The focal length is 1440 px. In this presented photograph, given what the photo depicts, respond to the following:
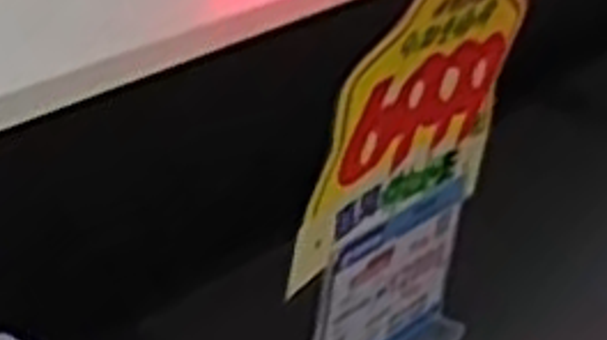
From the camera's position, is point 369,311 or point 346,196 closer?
point 346,196

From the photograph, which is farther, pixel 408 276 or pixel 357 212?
pixel 408 276

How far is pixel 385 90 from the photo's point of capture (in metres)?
0.73

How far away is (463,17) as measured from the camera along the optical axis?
783 mm

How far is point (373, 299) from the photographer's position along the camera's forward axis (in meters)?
0.82

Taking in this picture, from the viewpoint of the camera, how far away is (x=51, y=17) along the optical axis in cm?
86.5

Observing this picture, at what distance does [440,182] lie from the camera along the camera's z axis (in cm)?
84.4

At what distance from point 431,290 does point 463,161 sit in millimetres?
82

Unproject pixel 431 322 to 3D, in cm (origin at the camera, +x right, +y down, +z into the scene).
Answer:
(8.0, 9.6, 89.8)

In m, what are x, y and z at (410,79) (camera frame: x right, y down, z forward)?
(0.056, -0.047, 0.756)

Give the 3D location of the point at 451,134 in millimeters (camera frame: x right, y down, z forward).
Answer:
(85, -20, 830)

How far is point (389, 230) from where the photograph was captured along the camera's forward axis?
80.3cm

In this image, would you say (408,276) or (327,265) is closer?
(327,265)

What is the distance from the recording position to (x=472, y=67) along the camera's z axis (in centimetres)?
82.1

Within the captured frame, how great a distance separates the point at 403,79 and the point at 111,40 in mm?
263

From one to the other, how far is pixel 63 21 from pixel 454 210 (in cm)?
26.3

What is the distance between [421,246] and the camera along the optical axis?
0.86 metres

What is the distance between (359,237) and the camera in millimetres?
780

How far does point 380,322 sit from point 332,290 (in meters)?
0.07

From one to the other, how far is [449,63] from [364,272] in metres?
0.13

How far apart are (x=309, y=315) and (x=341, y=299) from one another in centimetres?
2.3
